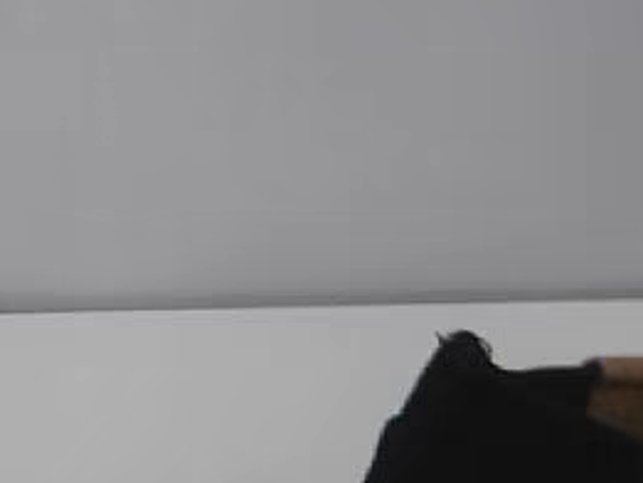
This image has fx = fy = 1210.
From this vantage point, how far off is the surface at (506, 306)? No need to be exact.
63 centimeters.

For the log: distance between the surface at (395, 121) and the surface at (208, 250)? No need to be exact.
11 centimeters.

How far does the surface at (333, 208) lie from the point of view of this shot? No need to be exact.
58 centimeters.

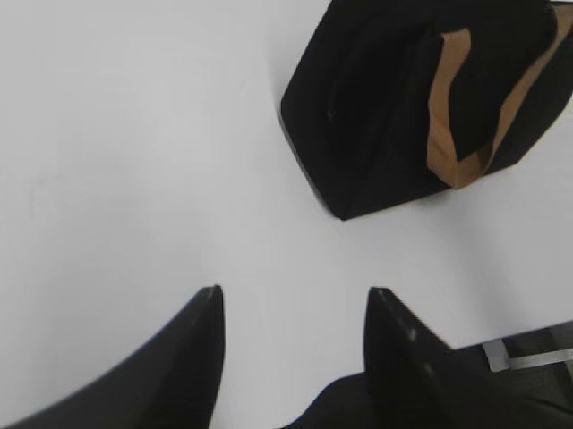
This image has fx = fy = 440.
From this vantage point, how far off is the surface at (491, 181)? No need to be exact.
51 centimeters.

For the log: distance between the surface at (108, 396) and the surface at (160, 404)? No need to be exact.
1 centimeter.

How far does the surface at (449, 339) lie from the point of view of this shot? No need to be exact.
42 centimeters.

